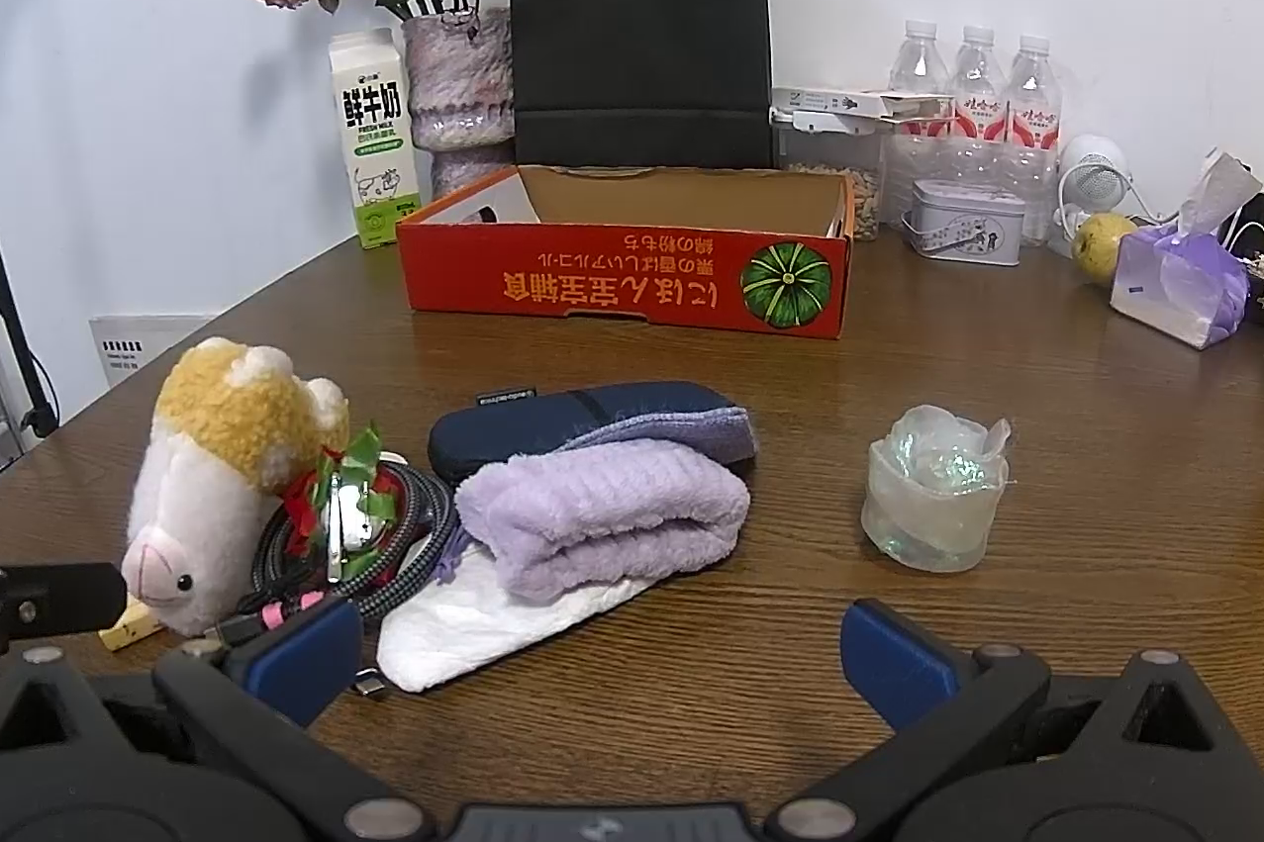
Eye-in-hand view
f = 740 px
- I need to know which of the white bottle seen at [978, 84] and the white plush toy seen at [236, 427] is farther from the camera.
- The white bottle.
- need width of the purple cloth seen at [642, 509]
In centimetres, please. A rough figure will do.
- That'd be about 5 cm.
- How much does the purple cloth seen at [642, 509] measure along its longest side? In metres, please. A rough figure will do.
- Roughly 0.10 m at its longest.
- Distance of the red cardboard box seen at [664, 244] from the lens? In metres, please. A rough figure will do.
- Maybe 0.47 m.
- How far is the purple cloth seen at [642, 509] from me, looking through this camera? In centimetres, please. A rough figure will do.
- I'd estimate 25 cm.
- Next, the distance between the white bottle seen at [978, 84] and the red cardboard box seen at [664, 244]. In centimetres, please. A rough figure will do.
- Best guess: 45 cm.
